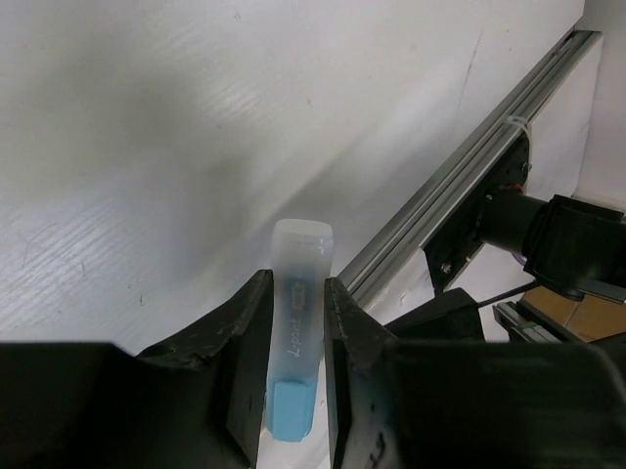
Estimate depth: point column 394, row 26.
25.0 centimeters
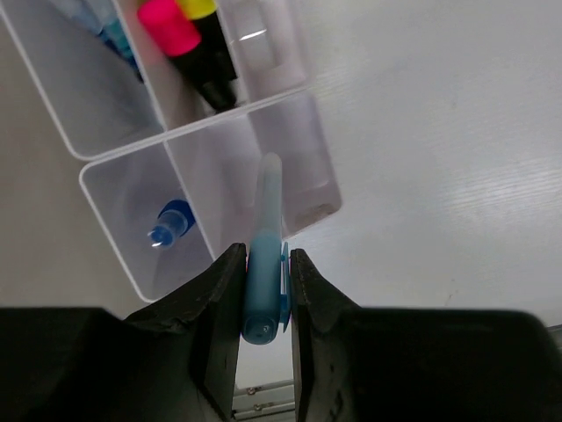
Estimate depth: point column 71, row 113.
19.3 centimeters
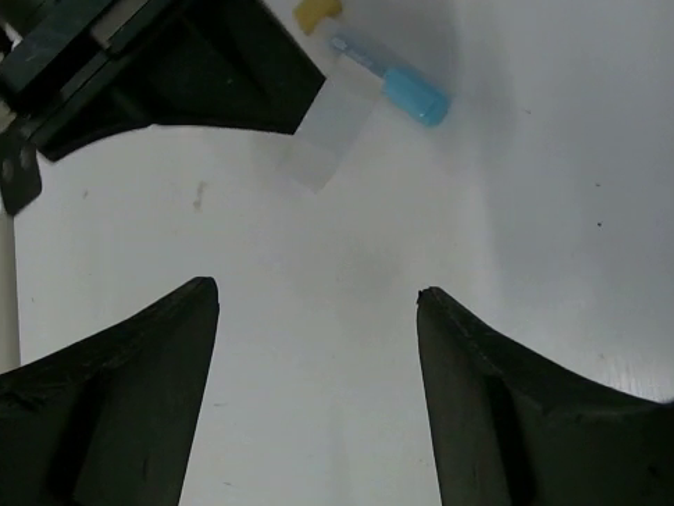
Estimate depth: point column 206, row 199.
46.0 centimeters
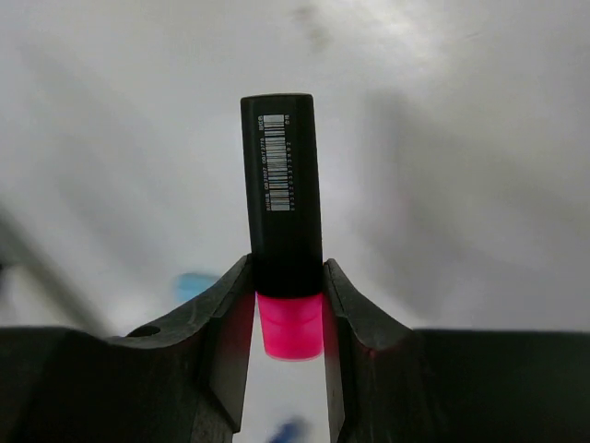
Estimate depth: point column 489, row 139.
16.9 centimeters
